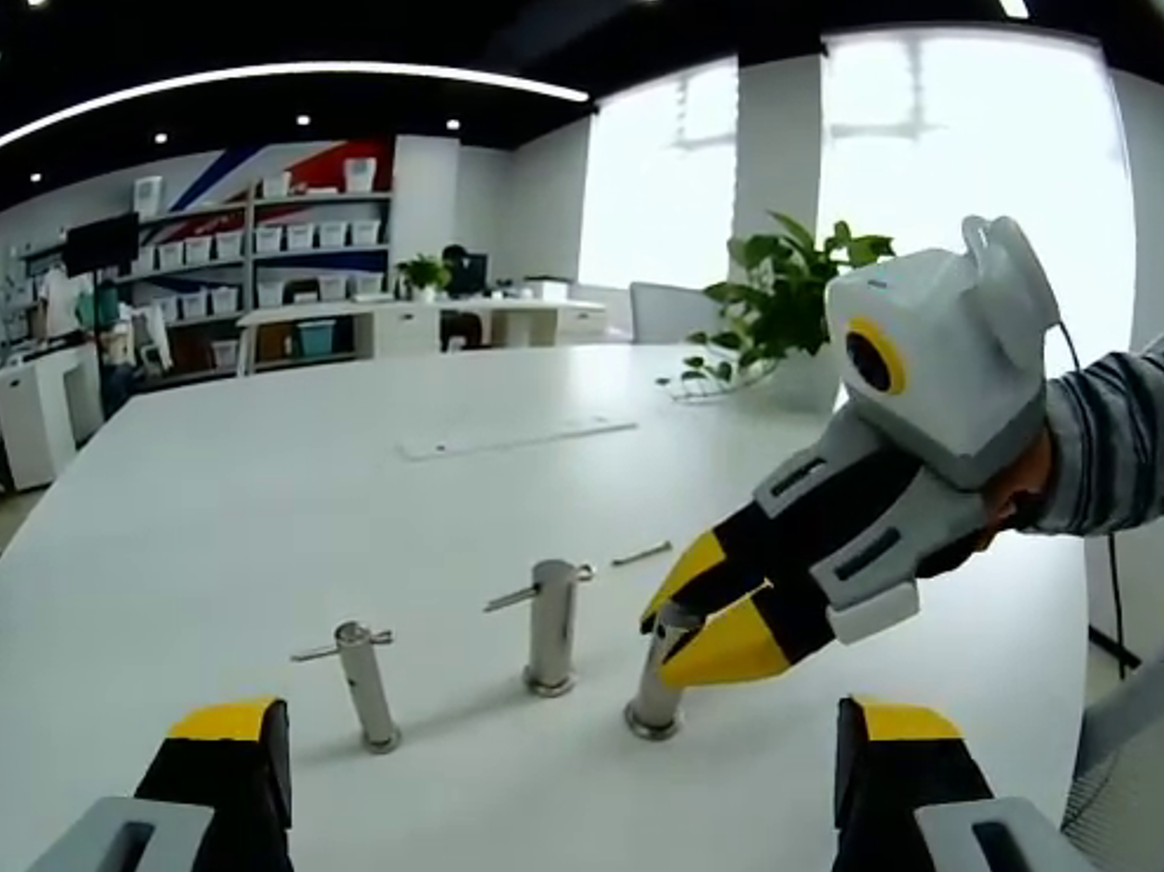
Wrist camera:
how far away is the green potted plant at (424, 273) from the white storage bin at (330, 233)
200.4 cm.
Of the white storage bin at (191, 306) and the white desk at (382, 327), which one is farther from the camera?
The white storage bin.
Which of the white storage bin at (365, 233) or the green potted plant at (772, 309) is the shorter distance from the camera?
The green potted plant.
